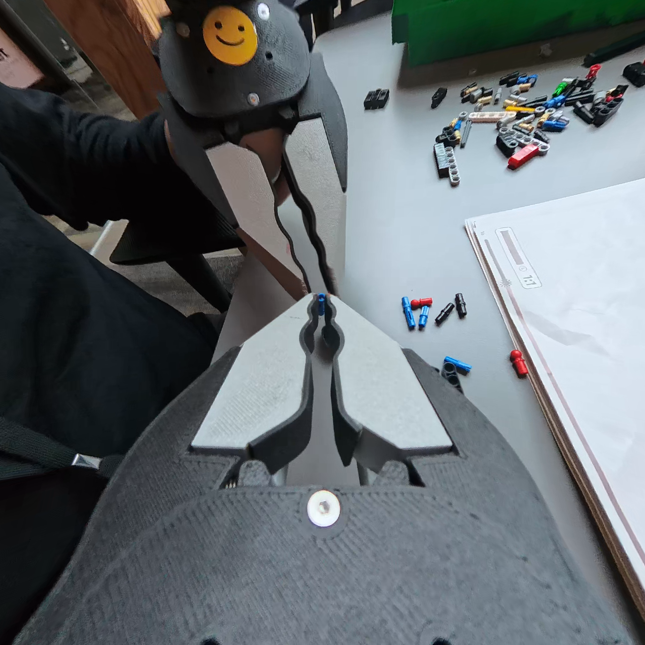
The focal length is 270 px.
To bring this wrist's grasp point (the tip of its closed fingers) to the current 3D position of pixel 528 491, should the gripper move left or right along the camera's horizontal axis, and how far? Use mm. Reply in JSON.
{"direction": "right", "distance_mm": 43}

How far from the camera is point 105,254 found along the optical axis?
162.7cm

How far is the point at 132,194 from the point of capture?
0.966 ft

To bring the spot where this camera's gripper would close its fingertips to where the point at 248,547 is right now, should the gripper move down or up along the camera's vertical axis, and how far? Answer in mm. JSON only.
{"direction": "down", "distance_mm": 51}

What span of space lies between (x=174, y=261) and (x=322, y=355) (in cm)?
30.7

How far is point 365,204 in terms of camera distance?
0.844 ft

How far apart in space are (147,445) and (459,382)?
0.157 metres

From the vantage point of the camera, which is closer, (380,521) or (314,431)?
(380,521)

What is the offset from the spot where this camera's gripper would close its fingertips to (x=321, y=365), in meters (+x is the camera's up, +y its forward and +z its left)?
(-0.046, 0.046, 0.000)

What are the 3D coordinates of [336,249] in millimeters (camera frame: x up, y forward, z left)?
(42, 155, -8)

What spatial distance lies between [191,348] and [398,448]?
290 mm

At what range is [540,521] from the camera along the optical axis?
0.170ft

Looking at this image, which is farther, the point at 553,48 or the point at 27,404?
the point at 553,48

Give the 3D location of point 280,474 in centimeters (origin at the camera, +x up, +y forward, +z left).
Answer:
(-9.4, 16.8, 2.6)

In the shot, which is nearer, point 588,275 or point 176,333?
point 588,275

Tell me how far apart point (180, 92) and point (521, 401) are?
243mm

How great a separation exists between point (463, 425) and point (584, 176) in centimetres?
25.2

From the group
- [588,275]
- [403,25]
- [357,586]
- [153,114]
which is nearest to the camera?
[357,586]

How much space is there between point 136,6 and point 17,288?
693 millimetres

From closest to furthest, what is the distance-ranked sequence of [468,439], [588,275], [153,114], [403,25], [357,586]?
[357,586] < [468,439] < [588,275] < [153,114] < [403,25]

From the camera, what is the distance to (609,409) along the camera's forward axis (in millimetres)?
136

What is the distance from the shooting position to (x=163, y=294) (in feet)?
4.428

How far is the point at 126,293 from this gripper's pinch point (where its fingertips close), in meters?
0.242

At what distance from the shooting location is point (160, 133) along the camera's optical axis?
0.808 feet

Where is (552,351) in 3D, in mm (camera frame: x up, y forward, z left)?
(-17, 156, -133)

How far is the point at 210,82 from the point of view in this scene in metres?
0.133

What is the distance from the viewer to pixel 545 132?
234mm
